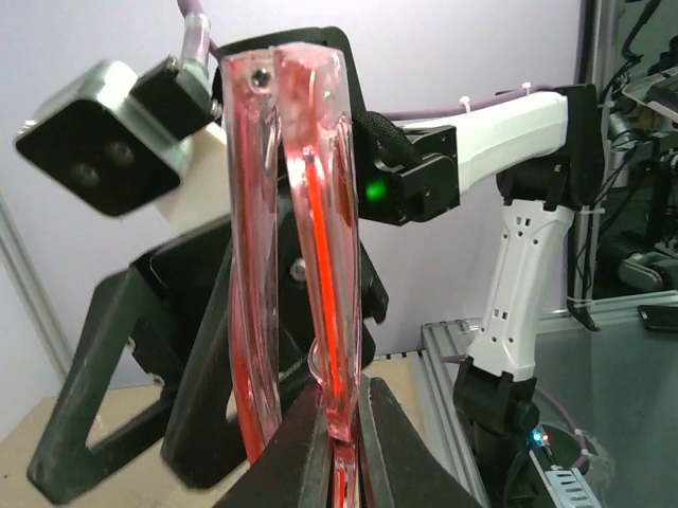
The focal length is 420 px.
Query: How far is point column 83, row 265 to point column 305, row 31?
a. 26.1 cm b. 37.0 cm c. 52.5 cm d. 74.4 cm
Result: d. 74.4 cm
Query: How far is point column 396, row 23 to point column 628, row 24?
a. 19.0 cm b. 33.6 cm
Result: b. 33.6 cm
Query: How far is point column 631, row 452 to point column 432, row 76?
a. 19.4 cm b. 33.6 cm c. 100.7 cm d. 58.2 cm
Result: d. 58.2 cm
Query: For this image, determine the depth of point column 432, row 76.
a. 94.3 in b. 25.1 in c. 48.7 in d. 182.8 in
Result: b. 25.1 in
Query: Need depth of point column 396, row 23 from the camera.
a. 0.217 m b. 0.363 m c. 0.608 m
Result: c. 0.608 m
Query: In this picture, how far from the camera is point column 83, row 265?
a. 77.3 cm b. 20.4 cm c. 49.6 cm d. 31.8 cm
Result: a. 77.3 cm
